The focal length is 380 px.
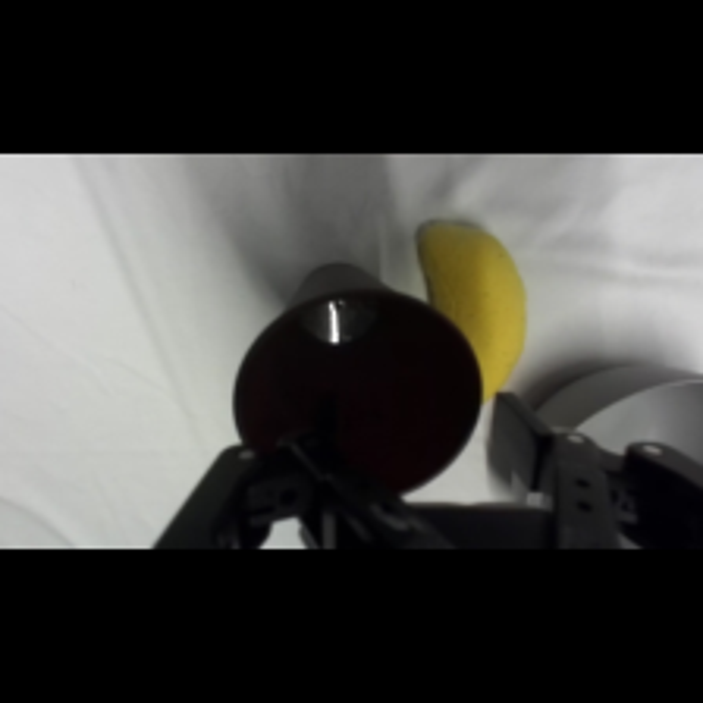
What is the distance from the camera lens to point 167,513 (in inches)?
12.64

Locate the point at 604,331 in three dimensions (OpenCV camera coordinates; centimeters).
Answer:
(18.4, -1.9, 27.9)

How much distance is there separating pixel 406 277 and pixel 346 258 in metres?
0.042

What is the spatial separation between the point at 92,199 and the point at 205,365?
0.389 ft

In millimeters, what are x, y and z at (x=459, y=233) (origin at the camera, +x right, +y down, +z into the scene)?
(63, -73, 225)

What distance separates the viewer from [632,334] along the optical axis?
281mm

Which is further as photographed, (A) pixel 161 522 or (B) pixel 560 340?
(A) pixel 161 522

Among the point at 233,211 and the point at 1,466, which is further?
the point at 1,466

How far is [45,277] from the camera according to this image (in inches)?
9.29

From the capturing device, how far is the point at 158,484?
30.8 cm

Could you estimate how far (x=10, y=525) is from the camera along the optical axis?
1.032ft

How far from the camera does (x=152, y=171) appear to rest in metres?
0.216

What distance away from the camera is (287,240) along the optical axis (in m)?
0.237

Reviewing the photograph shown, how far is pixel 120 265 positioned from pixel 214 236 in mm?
62

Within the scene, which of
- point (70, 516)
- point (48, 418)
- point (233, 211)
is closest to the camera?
point (233, 211)

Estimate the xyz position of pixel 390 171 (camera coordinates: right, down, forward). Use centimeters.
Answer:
(2.2, -11.0, 22.4)

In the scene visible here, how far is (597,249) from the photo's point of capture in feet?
0.830

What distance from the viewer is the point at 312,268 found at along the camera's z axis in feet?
0.802

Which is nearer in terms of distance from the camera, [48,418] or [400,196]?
[400,196]

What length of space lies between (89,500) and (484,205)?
1.222 ft

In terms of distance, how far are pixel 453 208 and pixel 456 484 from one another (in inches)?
8.94

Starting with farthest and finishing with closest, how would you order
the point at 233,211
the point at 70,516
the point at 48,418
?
1. the point at 70,516
2. the point at 48,418
3. the point at 233,211

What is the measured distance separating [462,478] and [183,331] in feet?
0.831
